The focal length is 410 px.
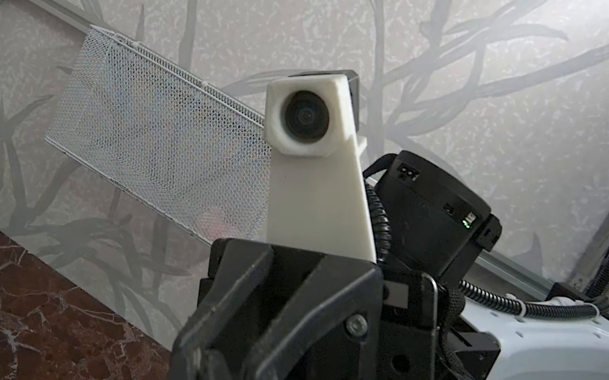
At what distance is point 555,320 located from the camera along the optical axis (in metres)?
0.40

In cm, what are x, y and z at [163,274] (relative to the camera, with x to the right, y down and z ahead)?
(-24.8, 13.9, 69.4)

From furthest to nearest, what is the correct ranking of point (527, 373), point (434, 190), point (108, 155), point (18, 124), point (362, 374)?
point (18, 124) → point (108, 155) → point (527, 373) → point (434, 190) → point (362, 374)

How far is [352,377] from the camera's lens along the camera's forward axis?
16.0 centimetres

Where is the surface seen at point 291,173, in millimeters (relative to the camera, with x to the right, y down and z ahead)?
(-7, -7, 187)

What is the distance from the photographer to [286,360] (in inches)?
4.77

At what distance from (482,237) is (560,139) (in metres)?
0.49

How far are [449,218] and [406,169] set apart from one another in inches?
1.33

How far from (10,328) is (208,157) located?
1.147ft

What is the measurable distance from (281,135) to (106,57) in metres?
0.53

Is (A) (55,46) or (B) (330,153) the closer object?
(B) (330,153)

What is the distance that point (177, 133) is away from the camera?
0.60 metres

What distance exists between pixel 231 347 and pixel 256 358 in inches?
2.20

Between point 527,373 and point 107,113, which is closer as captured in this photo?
point 527,373

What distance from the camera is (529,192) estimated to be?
0.70 metres

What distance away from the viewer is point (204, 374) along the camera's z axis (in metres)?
0.09

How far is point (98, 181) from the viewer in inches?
25.97

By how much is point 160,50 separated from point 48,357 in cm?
45.3

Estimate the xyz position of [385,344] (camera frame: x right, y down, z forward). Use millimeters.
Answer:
(29, 57, 186)

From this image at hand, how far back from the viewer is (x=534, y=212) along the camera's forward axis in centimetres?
70.4

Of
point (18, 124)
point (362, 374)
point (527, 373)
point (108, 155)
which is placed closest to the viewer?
point (362, 374)

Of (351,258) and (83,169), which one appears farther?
(83,169)

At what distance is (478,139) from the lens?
2.234ft
